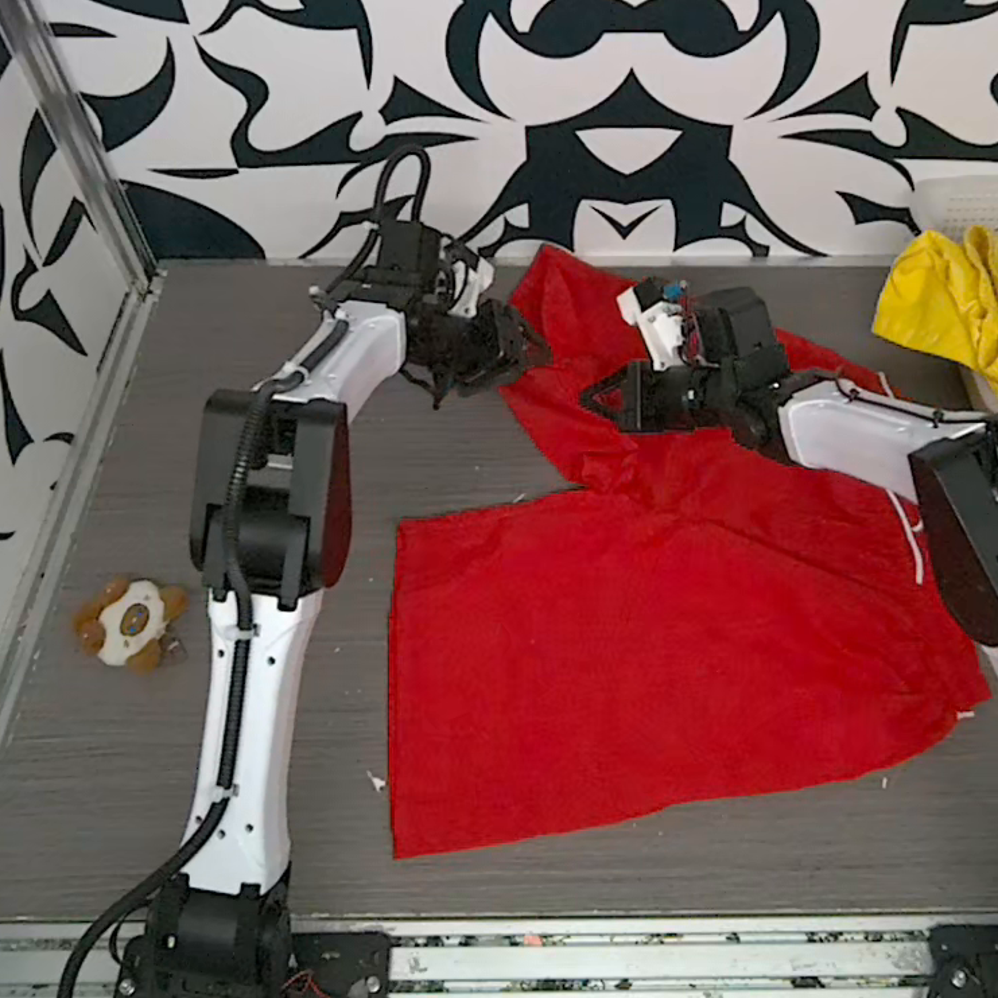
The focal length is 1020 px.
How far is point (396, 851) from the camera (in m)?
0.82
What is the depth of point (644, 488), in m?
1.01
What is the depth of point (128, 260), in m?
1.24
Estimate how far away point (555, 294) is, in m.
1.18
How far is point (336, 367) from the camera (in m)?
0.74
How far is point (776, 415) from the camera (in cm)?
80.6
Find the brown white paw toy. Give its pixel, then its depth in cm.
(134, 621), 91.1 cm
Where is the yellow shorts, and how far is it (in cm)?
(954, 294), 104.0 cm
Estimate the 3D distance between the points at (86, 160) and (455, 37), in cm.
43.8
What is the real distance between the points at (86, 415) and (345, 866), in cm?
62.3
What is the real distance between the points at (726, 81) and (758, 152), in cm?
10.5
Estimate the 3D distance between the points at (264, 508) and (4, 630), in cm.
50.5
